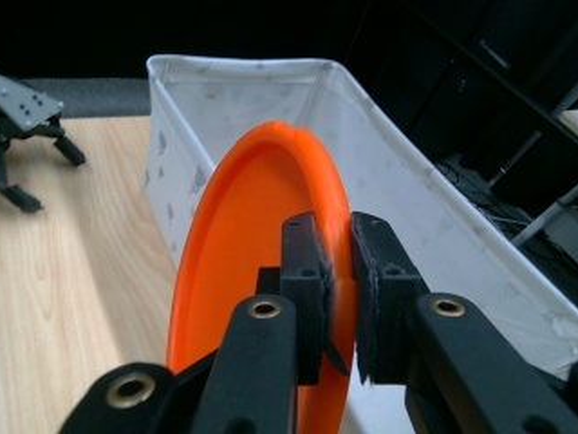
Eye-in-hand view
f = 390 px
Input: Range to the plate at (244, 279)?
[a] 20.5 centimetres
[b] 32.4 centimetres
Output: [a]
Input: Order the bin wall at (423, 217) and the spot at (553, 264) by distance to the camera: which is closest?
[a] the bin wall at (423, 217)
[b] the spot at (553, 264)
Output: [a]
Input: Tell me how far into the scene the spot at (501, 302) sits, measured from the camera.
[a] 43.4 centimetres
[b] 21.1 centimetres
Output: [a]
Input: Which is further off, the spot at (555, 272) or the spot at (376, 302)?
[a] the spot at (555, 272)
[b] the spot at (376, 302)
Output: [a]
